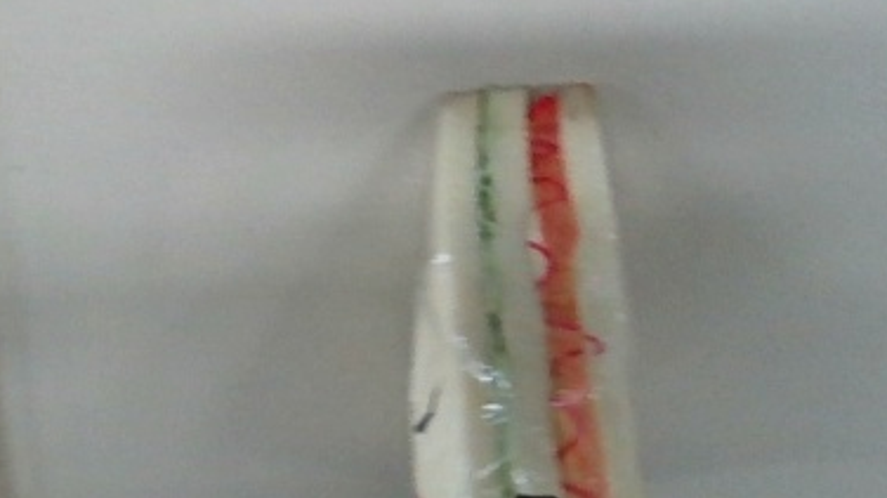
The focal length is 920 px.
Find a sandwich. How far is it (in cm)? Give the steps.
Position in the image: (527, 345)
Edges: (409, 370), (631, 356)
Apparent span = √((631 - 409)² + (370 - 356)²) = 222 px
True span ≈ 6.5 cm
Depth = focal length × true span / apparent span = 920 × 6.5 / 222 = 26.9 cm
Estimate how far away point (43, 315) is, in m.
0.33
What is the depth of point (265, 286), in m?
0.32
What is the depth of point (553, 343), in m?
0.26
